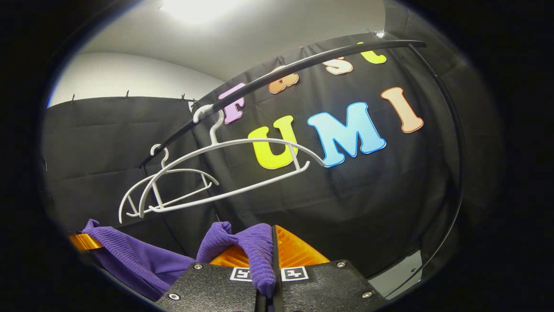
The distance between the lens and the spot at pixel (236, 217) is 90.7cm.
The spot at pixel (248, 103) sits 102.6cm from the camera.
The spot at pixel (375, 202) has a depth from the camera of 59.0cm.
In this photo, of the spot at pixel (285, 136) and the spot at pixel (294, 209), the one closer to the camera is the spot at pixel (294, 209).
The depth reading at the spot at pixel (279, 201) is 79.4cm.
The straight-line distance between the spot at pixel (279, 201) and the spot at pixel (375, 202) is 50.0cm.
